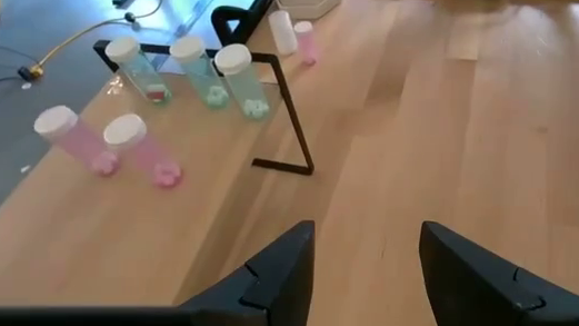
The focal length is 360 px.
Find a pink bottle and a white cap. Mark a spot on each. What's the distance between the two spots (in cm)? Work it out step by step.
Pink bottle: at (59, 125), depth ~ 25.9 cm
White cap: at (232, 59), depth ~ 27.1 cm
Difference across the image ~ 13.3 cm
Depth difference = 27.1 - 25.9 = 1.2 cm
Straight-line distance = sqrt(difference across the image**2 + depth difference**2) = sqrt(13.3**2 + 1.2**2) = 13.4 cm
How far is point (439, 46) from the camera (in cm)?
55.7
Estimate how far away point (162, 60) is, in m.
0.35
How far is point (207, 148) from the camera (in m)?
0.31
